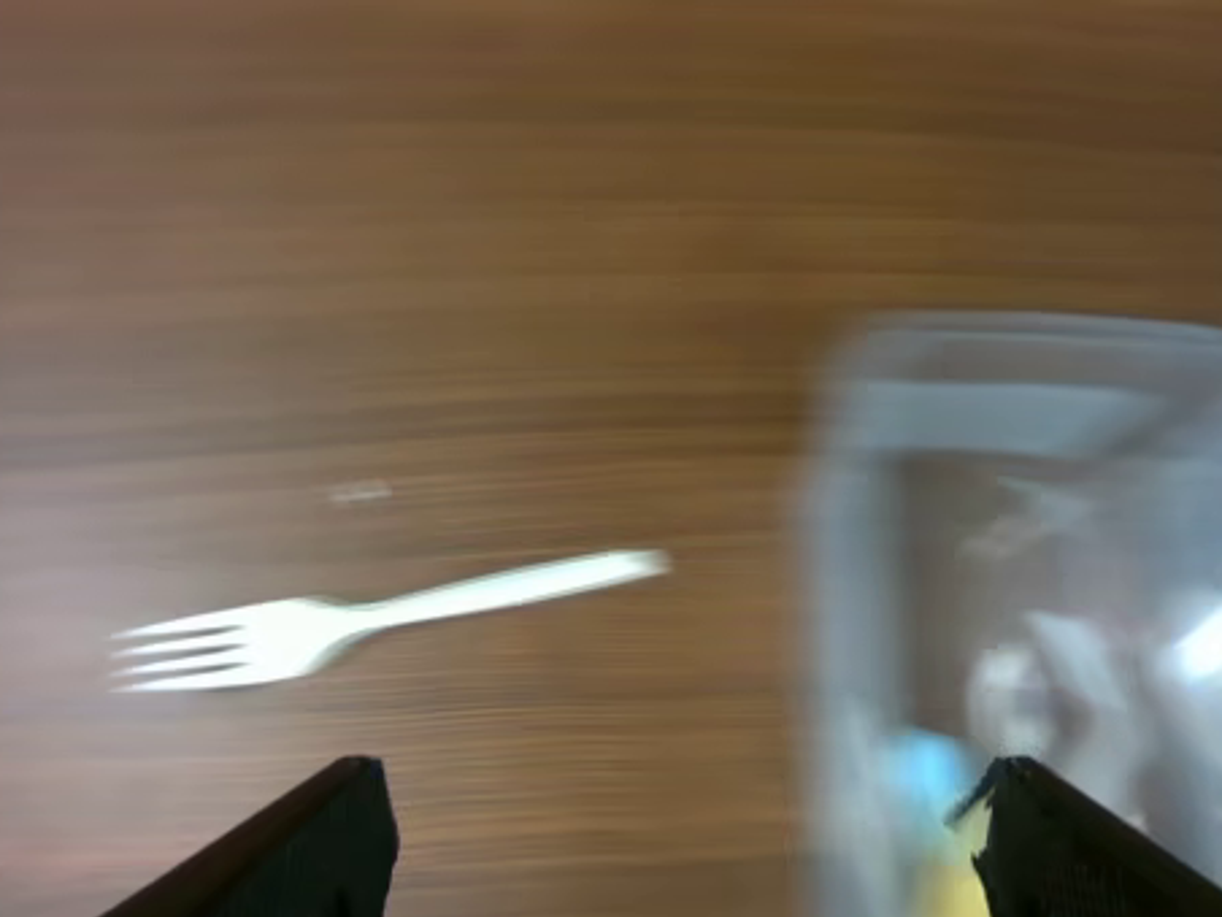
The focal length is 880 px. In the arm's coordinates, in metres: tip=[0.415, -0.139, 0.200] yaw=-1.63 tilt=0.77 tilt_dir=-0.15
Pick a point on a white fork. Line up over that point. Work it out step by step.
White fork: pixel (371, 623)
Going straight down, the gripper lands at: (634, 775)
Offset right in the picture ≈ -0.092 m
Offset up in the picture ≈ 0.049 m
Picture right, in the arm's axes = (cos(yaw), sin(yaw)) = (cos(-1.63), sin(-1.63)) = (-0.059, -0.998)
Picture up, in the arm's axes = (-sin(yaw), cos(yaw)) = (0.998, -0.059)
Move = offset right · picture right + offset up · picture up = -0.092 · (-0.059, -0.998) + 0.049 · (0.998, -0.059) = (0.054, 0.089) m
Target = tip + move = (0.415, -0.139) + (0.054, 0.089) = (0.469, -0.050) m
Distance to move = √(0.054² + 0.089²) = 0.104 m
Already lined up (within 0.02 m)? 0.104 ≥ 0.02, so no
